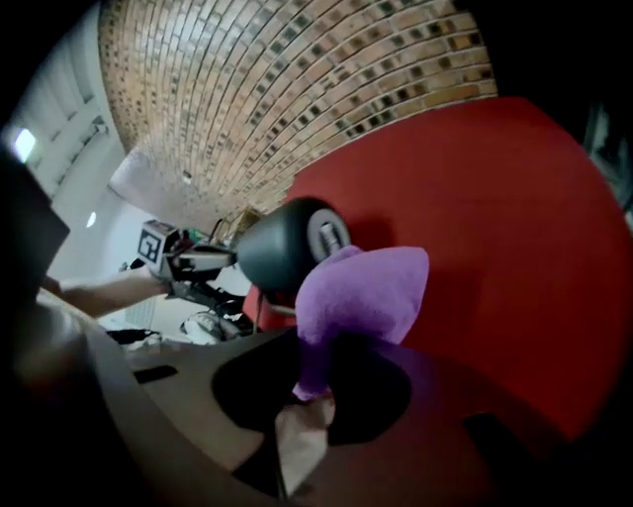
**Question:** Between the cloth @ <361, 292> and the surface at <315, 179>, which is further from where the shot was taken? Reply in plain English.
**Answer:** Of the surface at <315, 179> and the cloth @ <361, 292>, the one sitting further away is the surface at <315, 179>.

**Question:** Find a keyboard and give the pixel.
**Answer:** The camera can't see the keyboard from here.

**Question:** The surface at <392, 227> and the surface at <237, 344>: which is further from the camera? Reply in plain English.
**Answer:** As for the surface at <392, 227> and the surface at <237, 344>, the farther away is the surface at <392, 227>.

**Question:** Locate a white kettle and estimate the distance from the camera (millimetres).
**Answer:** I can't see the white kettle here.

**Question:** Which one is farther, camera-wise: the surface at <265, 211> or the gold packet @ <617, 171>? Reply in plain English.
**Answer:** The camera can't see the gold packet from here.

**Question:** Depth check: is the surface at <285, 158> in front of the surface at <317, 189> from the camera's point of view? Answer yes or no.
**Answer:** No

